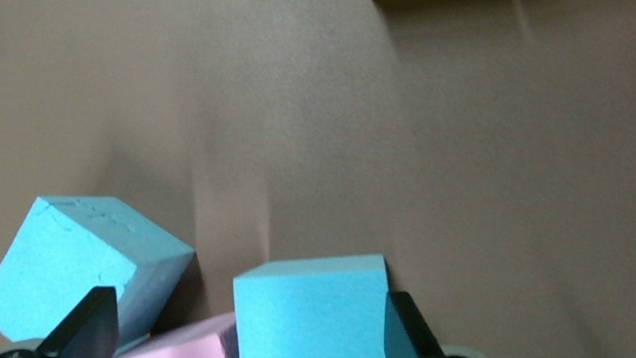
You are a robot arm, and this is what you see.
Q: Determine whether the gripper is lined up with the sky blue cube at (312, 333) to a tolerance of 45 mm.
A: yes
